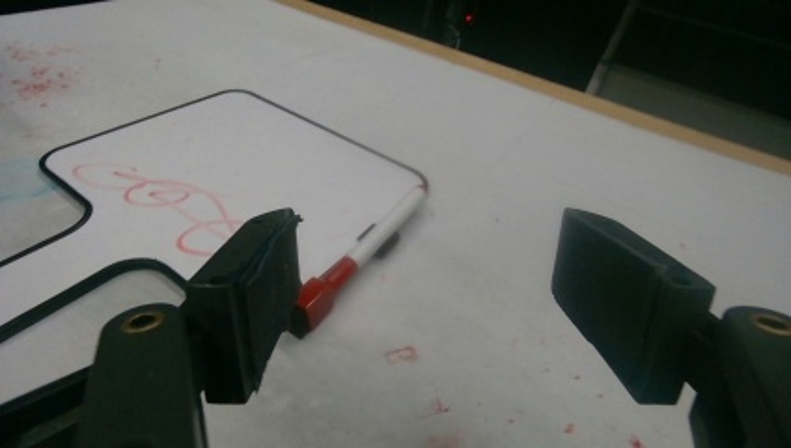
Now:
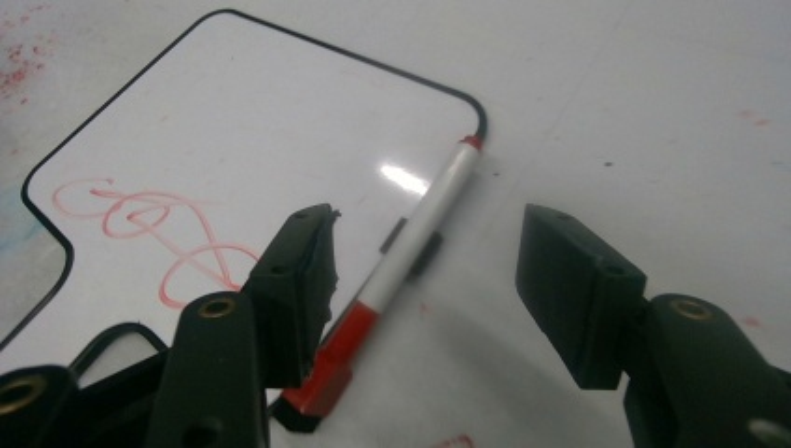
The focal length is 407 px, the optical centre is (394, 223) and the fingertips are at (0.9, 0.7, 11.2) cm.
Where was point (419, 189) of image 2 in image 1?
[384, 209]
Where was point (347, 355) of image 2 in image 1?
[337, 286]
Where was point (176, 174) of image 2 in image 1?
[197, 174]
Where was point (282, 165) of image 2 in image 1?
[285, 183]
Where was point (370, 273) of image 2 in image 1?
[352, 248]
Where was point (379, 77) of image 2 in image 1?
[357, 149]
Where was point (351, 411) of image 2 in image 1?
[329, 330]
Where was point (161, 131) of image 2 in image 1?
[185, 147]
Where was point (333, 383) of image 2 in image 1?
[324, 304]
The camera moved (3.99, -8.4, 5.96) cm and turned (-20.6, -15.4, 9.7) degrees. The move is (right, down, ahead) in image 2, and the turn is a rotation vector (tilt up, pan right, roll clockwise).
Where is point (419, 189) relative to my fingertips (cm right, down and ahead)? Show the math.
Same point in image 1: (384, 209)
Lens distortion: small
With the camera's turn undone = (384, 209) rotated by (20.6, 15.4, -9.7) degrees = (484, 43)
Parallax in y = 43 − 189 = -146 px
Pixels from centre = 43 − 223 = -180 px
Depth = (focal length × move down − pixels from centre × move ahead) / parallax = (407 × (-8.4) − (-180) × 5.96) / (-146) = (-3418.8 − (-1072.8)) / (-146) = -2346 / (-146) = 16.1 cm
Right of the camera = (x − centre x) × depth / focal length = (419 − 394) × 16.1 / 407 = 1.0 cm
Down from the camera = (y − centre y) × depth / focal length = (189 − 223) × 16.1 / 407 = -1.3 cm
From the fingertips = (right, down, depth) − fingertips = (1.0, -1.3, 16.1) − (0.9, 0.7, 11.2) = (0.1, -2.0, 4.9) cm
Between the fingers? no
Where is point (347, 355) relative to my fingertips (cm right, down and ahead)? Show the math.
Same point in image 1: (337, 286)
Lens distortion: small
With the camera's turn undone = (337, 286) rotated by (20.6, 15.4, -9.7) degrees = (447, 137)
Parallax in y = 137 − 355 = -218 px
Pixels from centre = 137 − 223 = -86 px
Depth = (focal length × move down − pixels from centre × move ahead) / parallax = (407 × (-8.4) − (-86) × 5.96) / (-218) = (-3418.8 − (-512.56)) / (-218) = -2906.24 / (-218) = 13.3 cm
Right of the camera = (x − centre x) × depth / focal length = (347 − 394) × 13.3 / 407 = -1.5 cm
Down from the camera = (y − centre y) × depth / focal length = (355 − 223) × 13.3 / 407 = 4.3 cm
From the fingertips = (right, down, depth) − fingertips = (-1.5, 4.3, 13.3) − (0.9, 0.7, 11.2) = (-2.4, 3.6, 2.1) cm
Between the fingers? no
